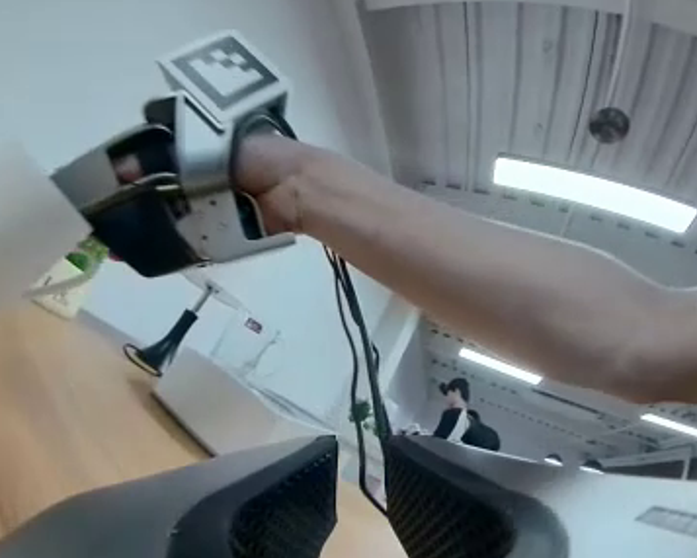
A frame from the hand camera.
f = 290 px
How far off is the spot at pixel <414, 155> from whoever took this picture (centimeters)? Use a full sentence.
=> The spot at pixel <414, 155> lies at roughly 240.3 centimeters from the camera.
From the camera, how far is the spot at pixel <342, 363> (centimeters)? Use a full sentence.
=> The distance between the lens and the spot at pixel <342, 363> is 274.5 centimeters.
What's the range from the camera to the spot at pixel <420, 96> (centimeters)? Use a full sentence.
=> Looking through the camera, the spot at pixel <420, 96> is about 193.6 centimeters away.
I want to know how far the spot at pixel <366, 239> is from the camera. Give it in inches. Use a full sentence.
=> The distance between the lens and the spot at pixel <366, 239> is 7.3 inches.
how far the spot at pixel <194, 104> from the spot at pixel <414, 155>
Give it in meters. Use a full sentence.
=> Measured point to point, the spot at pixel <194, 104> and the spot at pixel <414, 155> are 2.544 meters apart.
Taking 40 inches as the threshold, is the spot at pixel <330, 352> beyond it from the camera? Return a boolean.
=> true
